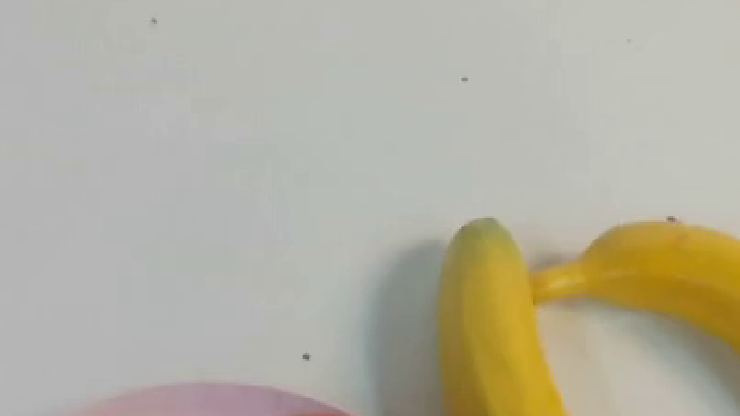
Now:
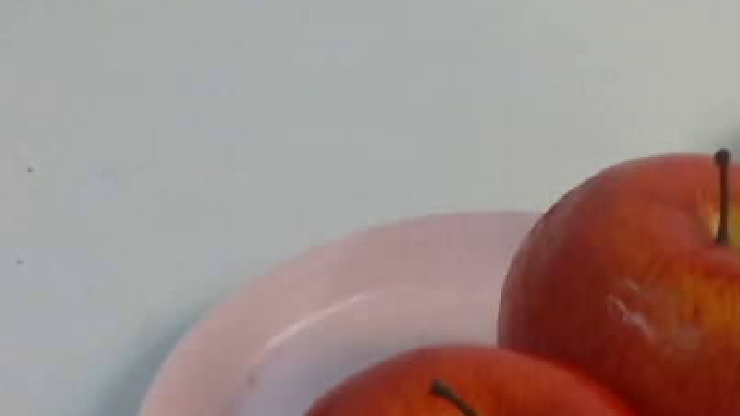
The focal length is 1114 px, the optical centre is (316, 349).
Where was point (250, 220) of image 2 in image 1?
out of view
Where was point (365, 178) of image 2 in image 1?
[87, 312]
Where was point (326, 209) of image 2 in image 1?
[53, 350]
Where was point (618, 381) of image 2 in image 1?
out of view
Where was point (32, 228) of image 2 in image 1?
out of view
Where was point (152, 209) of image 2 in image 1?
out of view
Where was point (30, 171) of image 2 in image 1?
out of view
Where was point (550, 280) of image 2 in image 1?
out of view
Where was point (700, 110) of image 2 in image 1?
[371, 229]
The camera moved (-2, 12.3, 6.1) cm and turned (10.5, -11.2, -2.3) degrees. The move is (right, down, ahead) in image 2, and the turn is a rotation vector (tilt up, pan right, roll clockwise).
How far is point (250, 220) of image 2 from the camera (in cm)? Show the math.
Match in image 1: out of view, so can't triangulate
Depth by eye ≈ 36.3 cm
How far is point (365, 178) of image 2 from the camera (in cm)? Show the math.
Match in image 1: (87, 312)
Lens distortion: small
Corrected for the turn = (87, 312) rotated by (-10.5, 11.2, 2.3) degrees = (305, 512)
Parallax in y = 512 − 178 = 334 px
Pixels from centre = 512 − 349 = 163 px
Depth = (focal length × move down − pixels from centre × move ahead) / parallax = (1114 × 12.3 − 163 × 6.1) / 334 = (13702.2 − 994.3) / 334 = 12707.9 / 334 = 38.0 cm
